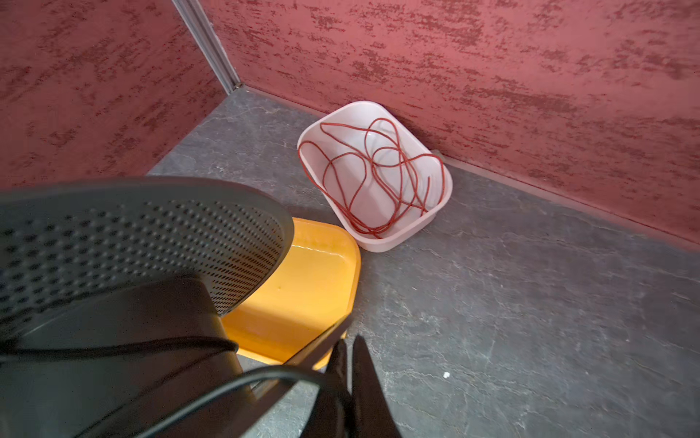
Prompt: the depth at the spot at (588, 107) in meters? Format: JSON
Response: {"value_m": 0.280}

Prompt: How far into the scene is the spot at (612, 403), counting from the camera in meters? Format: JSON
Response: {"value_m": 0.258}

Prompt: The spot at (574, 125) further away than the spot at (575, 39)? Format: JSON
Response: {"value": true}

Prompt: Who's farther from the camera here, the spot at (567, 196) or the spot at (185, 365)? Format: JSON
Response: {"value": "spot at (567, 196)"}

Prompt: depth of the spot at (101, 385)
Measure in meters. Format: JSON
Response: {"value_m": 0.082}

